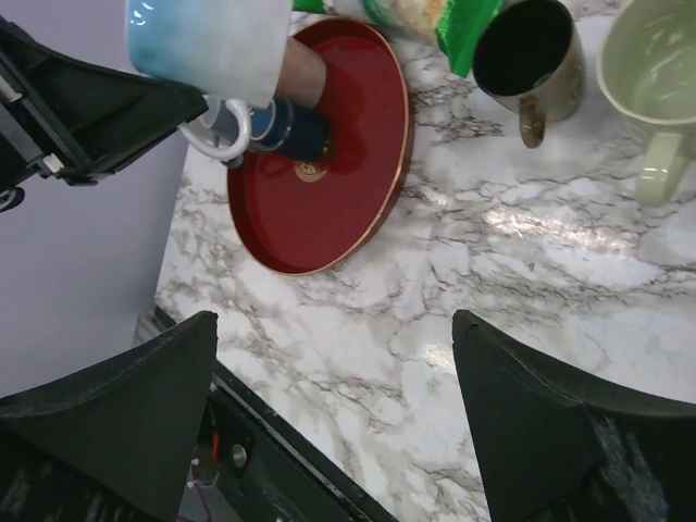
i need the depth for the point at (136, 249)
76.1 cm

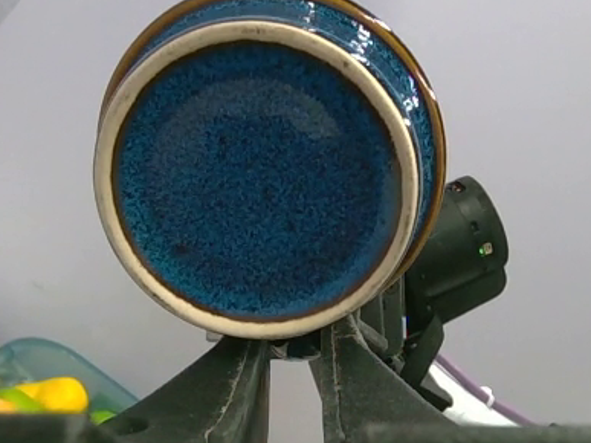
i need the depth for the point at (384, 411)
7.9 cm

